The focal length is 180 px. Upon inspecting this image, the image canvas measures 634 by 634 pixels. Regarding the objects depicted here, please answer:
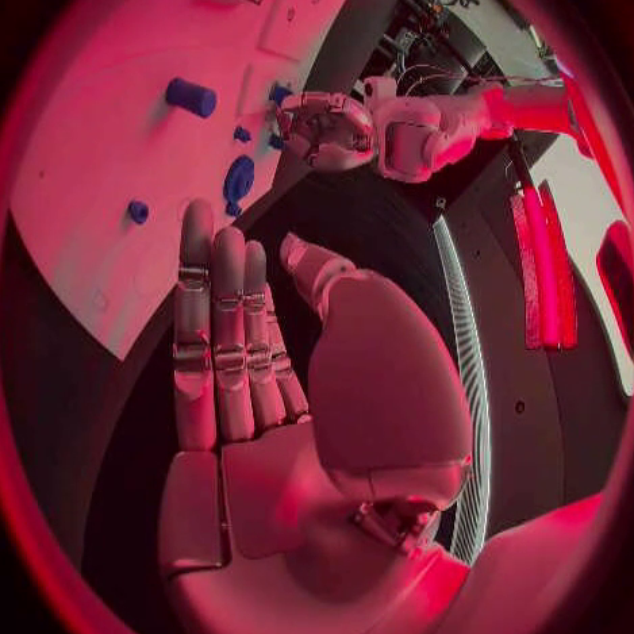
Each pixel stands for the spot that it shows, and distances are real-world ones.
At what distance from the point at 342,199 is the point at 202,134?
138.6 cm

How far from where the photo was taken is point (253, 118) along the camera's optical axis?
0.576 feet

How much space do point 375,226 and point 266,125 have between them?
1360 millimetres

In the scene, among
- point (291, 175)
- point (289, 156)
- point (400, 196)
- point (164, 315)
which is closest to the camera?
point (164, 315)

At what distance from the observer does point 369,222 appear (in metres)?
1.386

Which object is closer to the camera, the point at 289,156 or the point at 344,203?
the point at 289,156

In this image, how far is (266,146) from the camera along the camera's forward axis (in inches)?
9.97

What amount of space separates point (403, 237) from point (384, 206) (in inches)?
12.67

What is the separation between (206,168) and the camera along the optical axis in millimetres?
157

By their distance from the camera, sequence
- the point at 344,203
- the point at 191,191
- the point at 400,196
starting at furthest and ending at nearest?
the point at 400,196, the point at 344,203, the point at 191,191

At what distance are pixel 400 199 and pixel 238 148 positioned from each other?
2.333m

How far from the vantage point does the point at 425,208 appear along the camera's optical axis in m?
2.167

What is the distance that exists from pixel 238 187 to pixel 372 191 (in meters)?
1.794

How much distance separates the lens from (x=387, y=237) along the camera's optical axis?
4.705 ft

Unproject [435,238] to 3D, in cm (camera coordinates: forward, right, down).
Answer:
(207.5, 161.0, -84.8)

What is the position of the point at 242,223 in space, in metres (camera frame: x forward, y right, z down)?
(0.357, -0.161, -0.163)

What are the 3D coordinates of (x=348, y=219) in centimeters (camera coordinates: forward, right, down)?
(125.7, 22.9, -57.3)

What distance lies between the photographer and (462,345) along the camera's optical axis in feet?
4.074

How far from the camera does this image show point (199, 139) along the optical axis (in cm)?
12.2

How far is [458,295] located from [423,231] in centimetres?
81.6

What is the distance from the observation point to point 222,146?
161 millimetres

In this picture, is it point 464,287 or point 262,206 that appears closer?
point 262,206

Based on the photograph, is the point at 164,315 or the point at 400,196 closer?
the point at 164,315
